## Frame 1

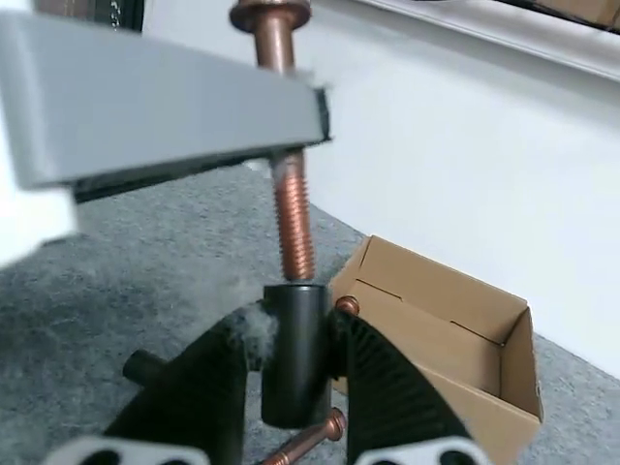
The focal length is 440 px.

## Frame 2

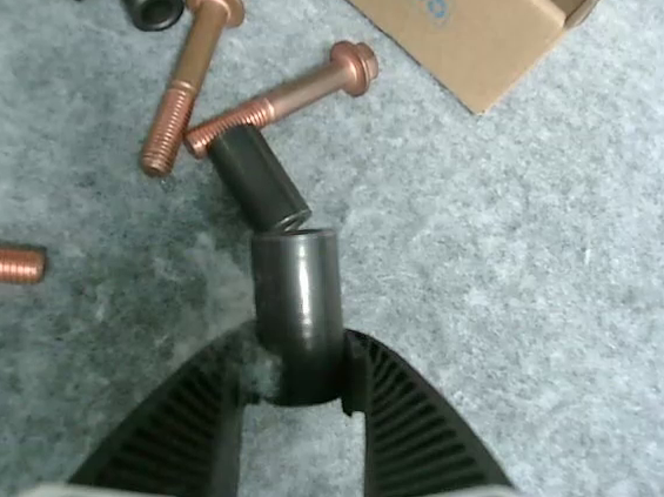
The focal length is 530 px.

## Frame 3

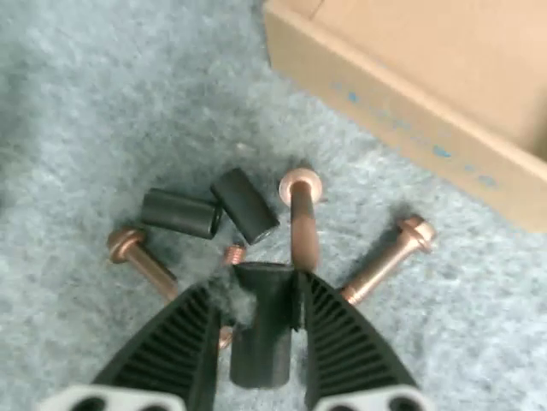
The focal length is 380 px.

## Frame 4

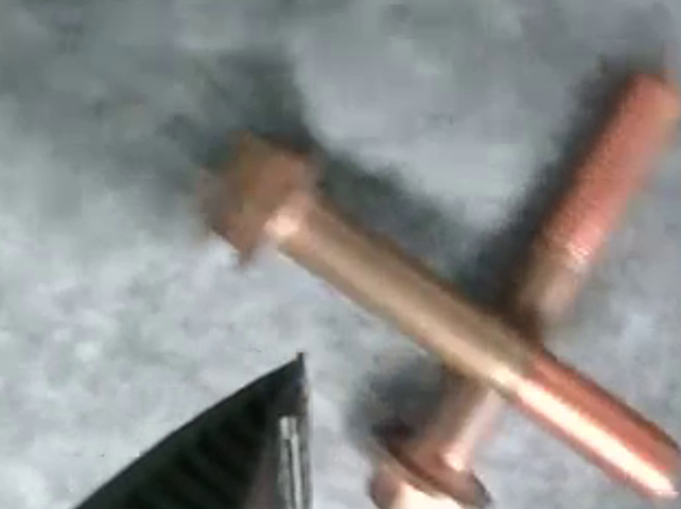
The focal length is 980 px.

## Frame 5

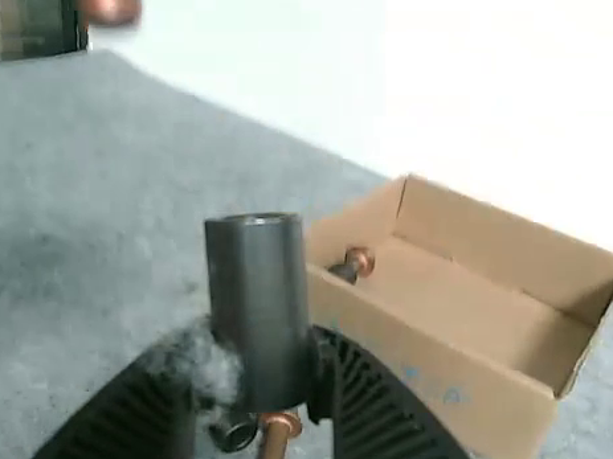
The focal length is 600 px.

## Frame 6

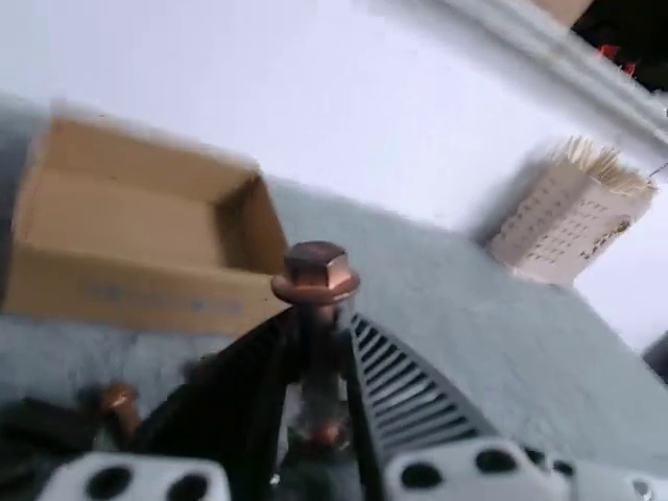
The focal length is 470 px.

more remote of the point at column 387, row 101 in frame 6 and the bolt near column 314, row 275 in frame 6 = point at column 387, row 101 in frame 6
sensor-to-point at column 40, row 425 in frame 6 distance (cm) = 18.8
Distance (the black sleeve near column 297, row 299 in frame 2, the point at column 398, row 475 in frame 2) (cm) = 4.3
